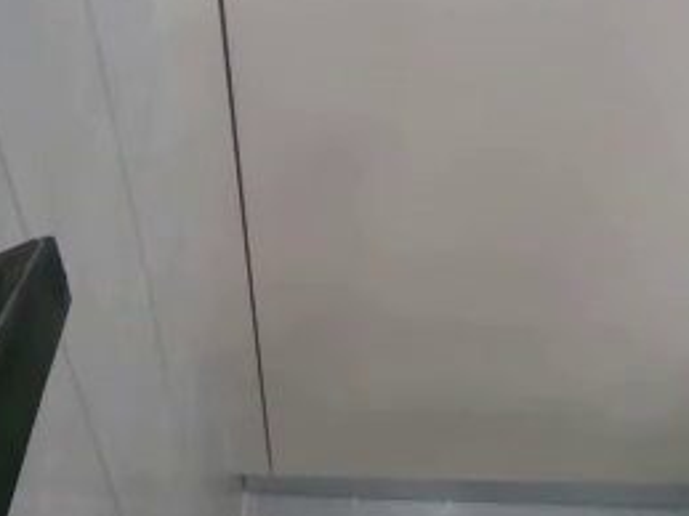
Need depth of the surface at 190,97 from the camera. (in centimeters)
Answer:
54.3cm
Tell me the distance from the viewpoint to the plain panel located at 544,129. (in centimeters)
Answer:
54.7cm
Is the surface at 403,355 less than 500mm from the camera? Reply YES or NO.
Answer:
NO
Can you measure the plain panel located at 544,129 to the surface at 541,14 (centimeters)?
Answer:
7.6cm
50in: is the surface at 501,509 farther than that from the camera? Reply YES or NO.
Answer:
NO
